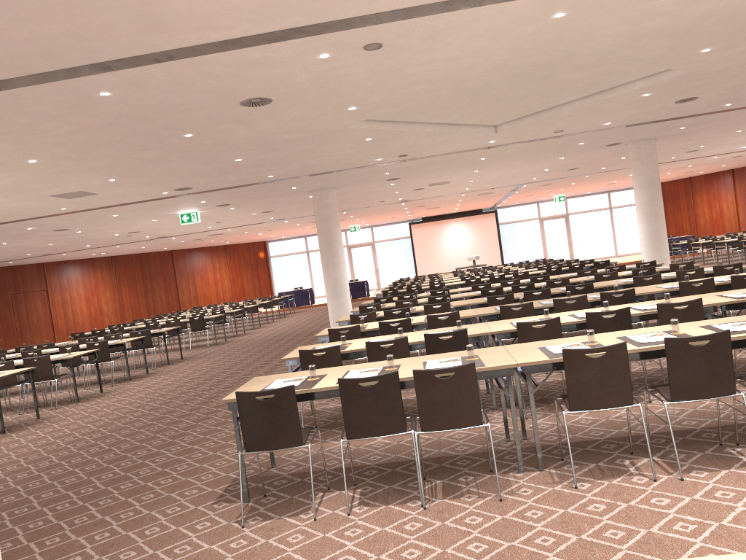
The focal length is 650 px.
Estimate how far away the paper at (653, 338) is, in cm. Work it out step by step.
Endpoints: (631, 340), (672, 335)
Actual size ~ 32.4 cm
Size in pixels = sqrt((672 - 631)**2 + (340 - 335)**2) = 41 px
Depth = focal length * actual size / size in pixels = 650 * 32.4 / 41 = 513.7 cm
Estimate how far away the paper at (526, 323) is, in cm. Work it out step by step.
Endpoints: (512, 324), (543, 323)
Actual size ~ 33.4 cm
Size in pixels = sqrt((543 - 512)**2 + (324 - 323)**2) = 31 px
Depth = focal length * actual size / size in pixels = 650 * 33.4 / 31 = 700.3 cm
